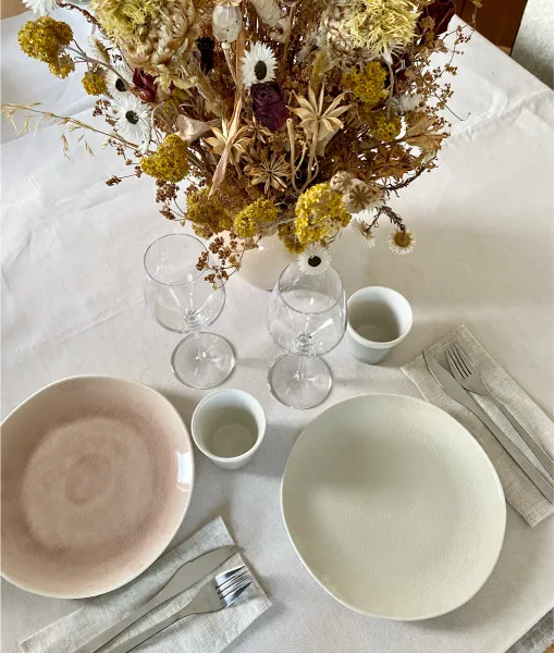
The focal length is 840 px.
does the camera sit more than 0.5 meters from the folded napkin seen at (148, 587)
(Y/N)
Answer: Y
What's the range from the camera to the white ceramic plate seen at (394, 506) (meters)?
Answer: The depth is 0.904 meters.
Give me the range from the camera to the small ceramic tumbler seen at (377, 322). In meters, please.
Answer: Maybe 0.998 meters.
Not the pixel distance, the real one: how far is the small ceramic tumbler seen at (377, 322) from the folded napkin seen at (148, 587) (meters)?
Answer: Looks like 0.395 meters.
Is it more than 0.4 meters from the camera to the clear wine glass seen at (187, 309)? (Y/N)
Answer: Y
